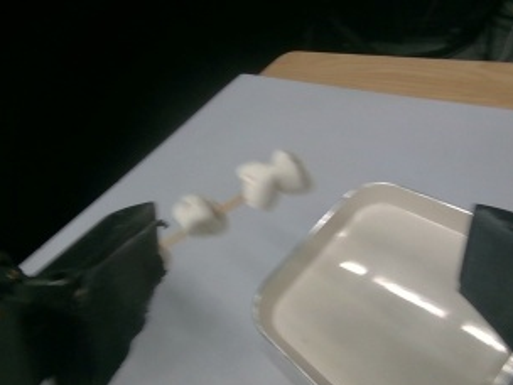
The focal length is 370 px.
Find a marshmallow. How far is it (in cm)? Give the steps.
Pixel: (199, 216)
Endpoints: (185, 230), (212, 203)
Span in pixels = sqrt((212 - 185)**2 + (230 - 203)**2) = 38 px
Actual span ~ 1.7 cm
Distance = focal length * actual span / span in pixels = 370 * 1.7 / 38 = 16.6 cm
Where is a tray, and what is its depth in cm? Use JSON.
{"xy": [363, 313], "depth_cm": 24.5}
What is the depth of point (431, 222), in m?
0.269
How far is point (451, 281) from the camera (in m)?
0.236
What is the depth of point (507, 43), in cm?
135.6
